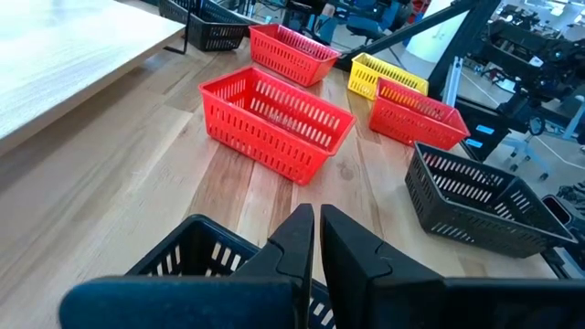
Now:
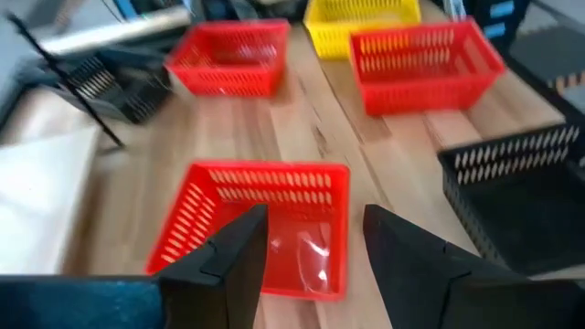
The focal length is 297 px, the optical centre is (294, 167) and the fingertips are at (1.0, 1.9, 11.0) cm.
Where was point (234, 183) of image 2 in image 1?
[269, 97]
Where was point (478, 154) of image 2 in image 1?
[438, 160]
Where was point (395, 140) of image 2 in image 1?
[382, 146]
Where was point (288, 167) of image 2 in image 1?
[316, 102]
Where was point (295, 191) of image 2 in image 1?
[308, 124]
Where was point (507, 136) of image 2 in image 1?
[460, 156]
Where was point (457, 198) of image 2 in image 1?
[417, 175]
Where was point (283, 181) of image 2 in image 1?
[305, 112]
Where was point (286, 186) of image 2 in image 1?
[304, 117]
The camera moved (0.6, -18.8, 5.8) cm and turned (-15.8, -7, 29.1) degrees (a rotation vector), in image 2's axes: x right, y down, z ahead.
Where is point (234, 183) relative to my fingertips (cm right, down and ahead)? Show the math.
In image 1: (269, 97)
Lens distortion: small
With the camera's turn undone = (269, 97) rotated by (15.8, 7, -29.1) degrees = (248, 22)
Shift in y = 22 - 183 = -161 px
Pixels from centre = 22 - 167 = -145 px
Depth = (focal length * move down - pixels from centre * move ahead) / shift = (297 * (-18.8) - (-145) * 5.8) / (-161) = (-5583.6 - (-841)) / (-161) = -4742.6 / (-161) = 29.5 cm
Right of the camera = (x - centre x) * depth / focal length = (234 - 294) * 29.5 / 297 = -6.0 cm
Down from the camera = (y - centre y) * depth / focal length = (183 - 167) * 29.5 / 297 = 1.6 cm
Offset = (right, down, depth) - fingertips = (-6.0, 1.6, 29.5) - (1.0, 1.9, 11.0) = (-7.0, -0.3, 18.5) cm
Between the fingers? no
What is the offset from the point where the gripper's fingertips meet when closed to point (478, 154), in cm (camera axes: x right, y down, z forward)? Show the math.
In image 1: (438, 160)
Lens distortion: small
With the camera's turn undone = (438, 160) rotated by (15.8, 7, -29.1) degrees = (451, -17)
Shift in y = -17 - 154 = -171 px
Pixels from centre = -17 - 167 = -184 px
Depth = (focal length * move down - pixels from centre * move ahead) / shift = (297 * (-18.8) - (-184) * 5.8) / (-171) = (-5583.6 - (-1067.2)) / (-171) = -4516.4 / (-171) = 26.4 cm
Right of the camera ~ 16.5 cm
Down from the camera ~ -1.1 cm
Offset = (right, down, depth) - fingertips = (16.5, -1.1, 26.4) - (1.0, 1.9, 11.0) = (15.5, -3.0, 15.4) cm
Between the fingers? no
